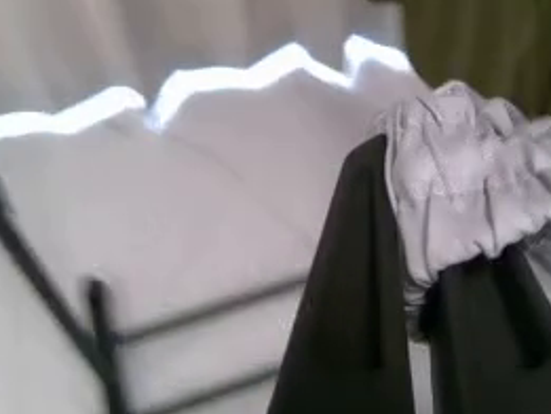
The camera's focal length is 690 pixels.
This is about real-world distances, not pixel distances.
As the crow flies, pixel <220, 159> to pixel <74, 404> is 1.7 ft.
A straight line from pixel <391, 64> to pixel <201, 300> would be 2.3 ft long.
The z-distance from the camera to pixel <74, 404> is 3.6 ft.
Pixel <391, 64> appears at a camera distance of 5.0 ft.
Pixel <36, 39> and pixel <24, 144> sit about 0.7 ft from each other.
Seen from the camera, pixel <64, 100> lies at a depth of 4.8 ft.
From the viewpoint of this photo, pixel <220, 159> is 4.6 ft away.
